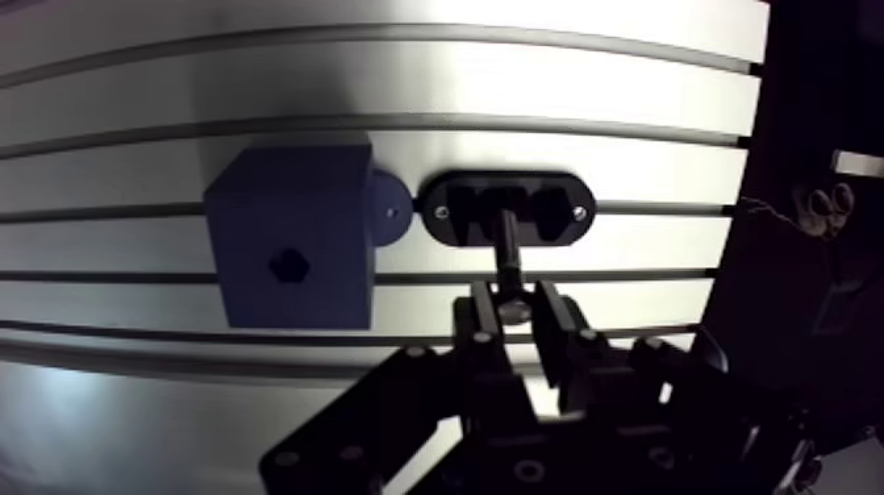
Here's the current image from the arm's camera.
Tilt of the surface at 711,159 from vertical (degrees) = 90
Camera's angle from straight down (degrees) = 29
